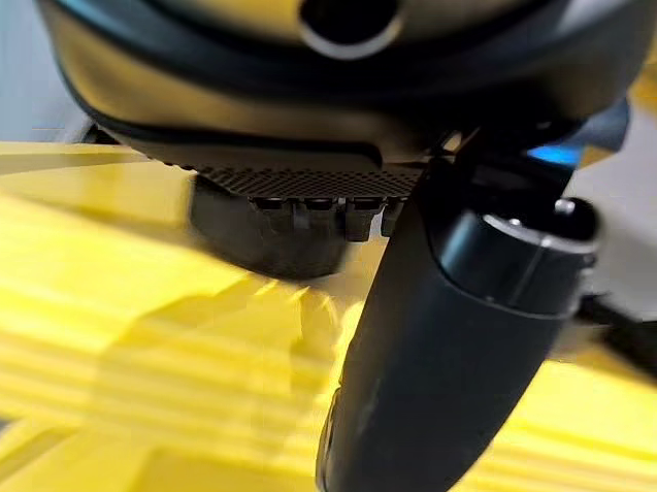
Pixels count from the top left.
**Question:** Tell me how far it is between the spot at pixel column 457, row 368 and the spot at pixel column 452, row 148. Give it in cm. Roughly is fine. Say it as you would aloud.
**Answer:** five centimetres

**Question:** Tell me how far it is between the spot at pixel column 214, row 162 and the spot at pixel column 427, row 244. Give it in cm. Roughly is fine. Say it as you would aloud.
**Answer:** five centimetres

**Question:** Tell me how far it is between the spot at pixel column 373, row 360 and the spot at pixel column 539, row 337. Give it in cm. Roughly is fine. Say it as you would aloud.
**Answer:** four centimetres

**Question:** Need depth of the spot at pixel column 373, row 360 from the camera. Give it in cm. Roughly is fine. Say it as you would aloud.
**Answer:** seven centimetres

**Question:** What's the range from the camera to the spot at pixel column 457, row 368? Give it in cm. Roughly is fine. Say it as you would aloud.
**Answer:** seven centimetres

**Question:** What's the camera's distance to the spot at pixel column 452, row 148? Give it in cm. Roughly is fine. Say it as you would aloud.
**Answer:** six centimetres

